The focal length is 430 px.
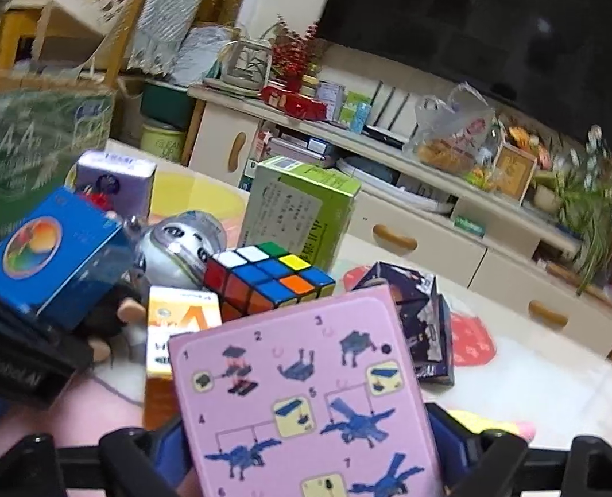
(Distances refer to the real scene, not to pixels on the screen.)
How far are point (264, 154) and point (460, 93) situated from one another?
61.0 centimetres

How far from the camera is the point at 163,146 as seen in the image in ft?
4.809

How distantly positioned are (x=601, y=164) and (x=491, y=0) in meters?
0.633

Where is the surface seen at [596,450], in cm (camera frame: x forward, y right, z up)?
(6.7, 6.2, -4.1)

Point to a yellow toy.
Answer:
[490, 423]

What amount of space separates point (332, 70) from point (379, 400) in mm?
1488

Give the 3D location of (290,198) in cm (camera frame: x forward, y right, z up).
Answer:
(26.7, -1.0, 3.1)

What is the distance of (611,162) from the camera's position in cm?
107.5

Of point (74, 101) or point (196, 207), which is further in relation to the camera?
point (196, 207)

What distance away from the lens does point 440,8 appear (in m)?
1.198

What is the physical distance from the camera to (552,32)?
1.079m

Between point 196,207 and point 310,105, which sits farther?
point 310,105

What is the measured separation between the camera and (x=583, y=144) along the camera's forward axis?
114.3 centimetres

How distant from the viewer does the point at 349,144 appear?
1201mm

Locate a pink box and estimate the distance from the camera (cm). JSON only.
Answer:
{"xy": [312, 412], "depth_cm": 10.3}

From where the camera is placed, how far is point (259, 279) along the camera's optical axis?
0.196 m

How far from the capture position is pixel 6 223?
22.9cm

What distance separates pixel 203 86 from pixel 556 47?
1.178 metres
